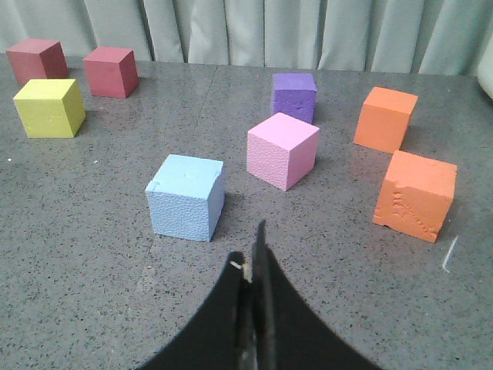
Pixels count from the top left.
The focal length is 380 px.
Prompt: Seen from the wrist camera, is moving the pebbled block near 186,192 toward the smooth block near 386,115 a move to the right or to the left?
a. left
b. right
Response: b

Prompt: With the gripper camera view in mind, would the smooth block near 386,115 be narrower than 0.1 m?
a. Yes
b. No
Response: a

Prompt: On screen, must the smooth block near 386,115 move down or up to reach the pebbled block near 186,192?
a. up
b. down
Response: b

